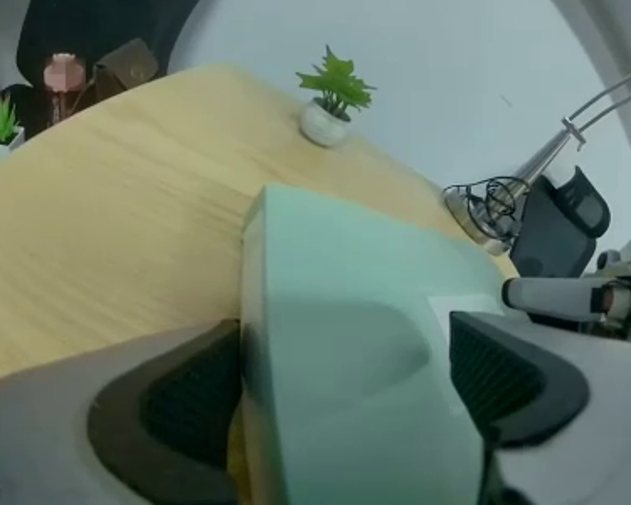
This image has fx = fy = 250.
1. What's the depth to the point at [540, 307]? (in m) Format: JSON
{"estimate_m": 0.15}
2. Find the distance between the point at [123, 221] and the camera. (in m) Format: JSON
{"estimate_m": 0.12}
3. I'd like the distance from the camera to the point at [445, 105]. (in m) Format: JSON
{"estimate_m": 0.62}
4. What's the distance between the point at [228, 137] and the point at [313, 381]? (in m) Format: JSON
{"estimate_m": 0.20}
